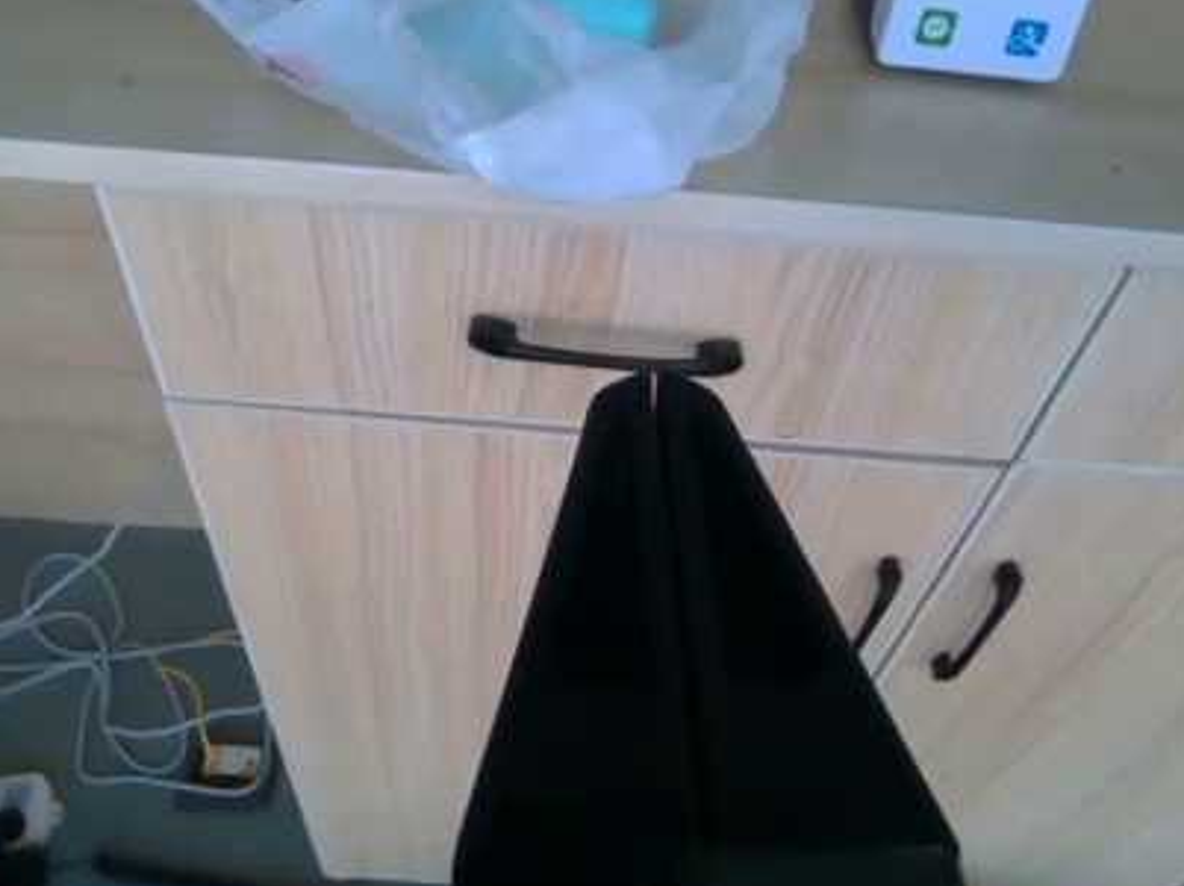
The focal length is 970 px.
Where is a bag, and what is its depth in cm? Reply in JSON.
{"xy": [558, 110], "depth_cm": 30.7}
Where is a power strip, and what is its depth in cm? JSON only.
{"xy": [19, 790], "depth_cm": 114.4}
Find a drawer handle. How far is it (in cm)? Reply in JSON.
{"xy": [511, 348], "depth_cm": 45.5}
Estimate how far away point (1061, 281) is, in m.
0.405
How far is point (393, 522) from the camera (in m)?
0.541
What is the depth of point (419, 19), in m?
0.318
